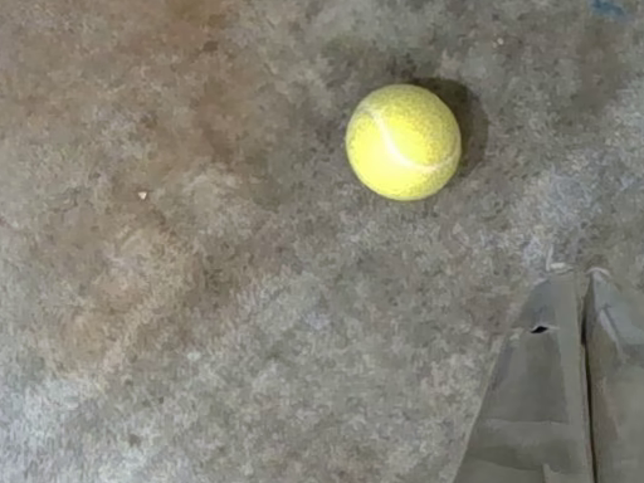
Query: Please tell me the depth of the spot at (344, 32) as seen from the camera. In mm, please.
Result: 525 mm
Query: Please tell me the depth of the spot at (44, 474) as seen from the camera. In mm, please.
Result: 595 mm
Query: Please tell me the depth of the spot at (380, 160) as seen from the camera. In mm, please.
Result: 466 mm
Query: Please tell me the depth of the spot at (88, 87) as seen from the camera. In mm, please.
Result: 565 mm
